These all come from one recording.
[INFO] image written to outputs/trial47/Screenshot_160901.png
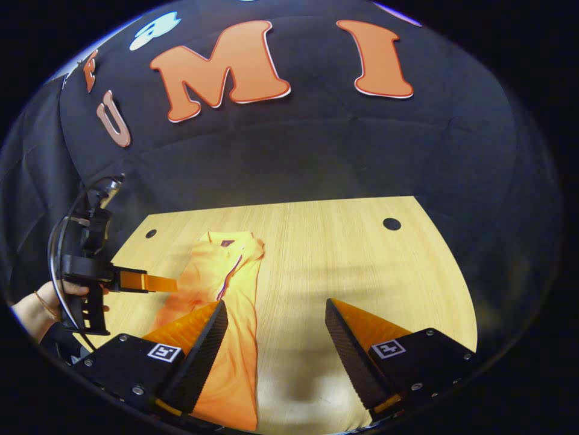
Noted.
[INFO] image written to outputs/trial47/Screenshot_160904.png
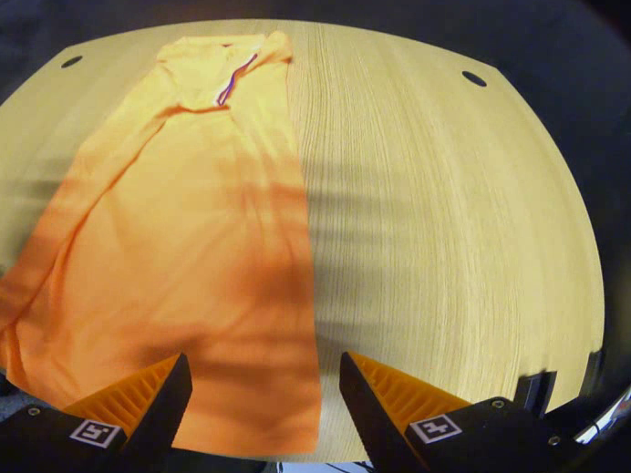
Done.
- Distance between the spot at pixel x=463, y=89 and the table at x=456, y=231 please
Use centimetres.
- 35.4cm
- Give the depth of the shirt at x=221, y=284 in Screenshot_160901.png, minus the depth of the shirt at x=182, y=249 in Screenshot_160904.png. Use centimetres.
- 20.0cm
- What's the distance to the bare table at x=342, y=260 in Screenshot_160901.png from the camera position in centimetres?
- 42.2cm
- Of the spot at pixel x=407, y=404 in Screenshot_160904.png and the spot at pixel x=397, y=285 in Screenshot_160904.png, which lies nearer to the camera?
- the spot at pixel x=407, y=404 in Screenshot_160904.png
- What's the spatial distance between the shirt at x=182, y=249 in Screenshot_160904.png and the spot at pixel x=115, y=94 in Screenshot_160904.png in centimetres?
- 31.9cm
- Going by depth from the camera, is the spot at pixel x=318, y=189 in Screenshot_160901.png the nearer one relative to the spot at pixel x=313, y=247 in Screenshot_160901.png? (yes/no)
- no
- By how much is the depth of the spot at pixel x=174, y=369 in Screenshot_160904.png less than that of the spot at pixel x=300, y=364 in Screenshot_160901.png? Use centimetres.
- 12.0cm
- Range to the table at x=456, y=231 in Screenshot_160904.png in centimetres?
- 25.1cm
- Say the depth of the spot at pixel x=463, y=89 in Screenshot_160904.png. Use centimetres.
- 41.0cm
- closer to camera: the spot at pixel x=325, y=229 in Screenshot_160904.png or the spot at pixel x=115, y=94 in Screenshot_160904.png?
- the spot at pixel x=325, y=229 in Screenshot_160904.png
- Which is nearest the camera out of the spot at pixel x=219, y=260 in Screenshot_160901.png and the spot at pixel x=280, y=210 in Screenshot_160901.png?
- the spot at pixel x=219, y=260 in Screenshot_160901.png
